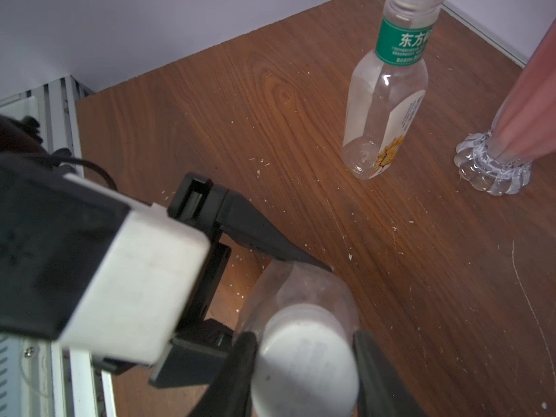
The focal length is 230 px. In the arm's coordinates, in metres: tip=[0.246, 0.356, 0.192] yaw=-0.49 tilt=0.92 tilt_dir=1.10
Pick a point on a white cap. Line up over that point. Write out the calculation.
White cap: at (305, 373)
Where the gripper would land: (296, 345)
Offset right in the image ≈ 0.003 m
Offset up in the image ≈ -0.006 m
Image right, in the arm's axes = (cos(yaw), sin(yaw)) = (cos(-0.49), sin(-0.49)) = (0.882, -0.471)
Image up, in the arm's axes = (-sin(yaw), cos(yaw)) = (0.471, 0.882)
Move = offset right * image right + offset up * image up = 0.003 * (0.882, -0.471) + (-0.006) * (0.471, 0.882) = (0.000, -0.007) m
Goal = tip + move = (0.246, 0.356) + (0.000, -0.007) = (0.246, 0.349) m
Distance to move = sqrt(0.000^2 + (-0.007)^2) = 0.007 m
Lined up before moving (within 0.02 m)? 0.007 < 0.02, so yes
